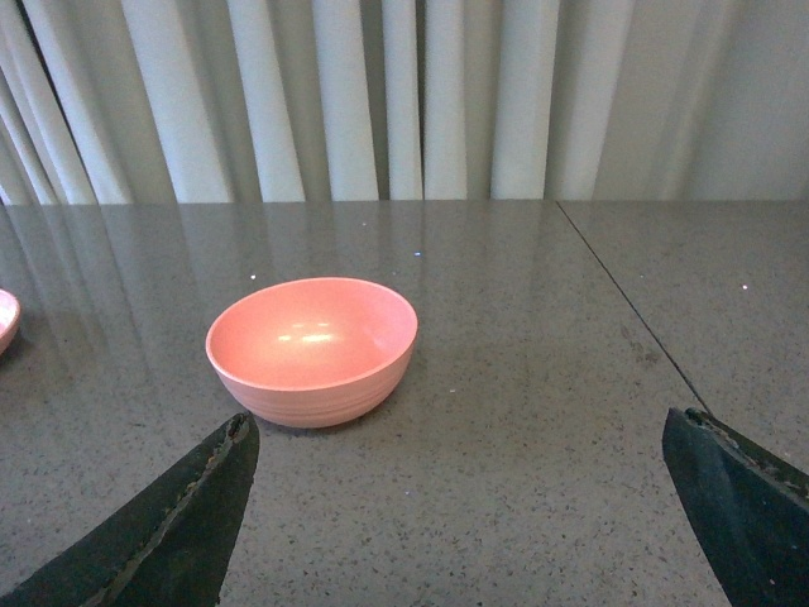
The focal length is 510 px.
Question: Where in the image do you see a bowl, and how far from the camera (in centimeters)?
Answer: x=314, y=348, 40 cm

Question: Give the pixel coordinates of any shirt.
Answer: Not visible

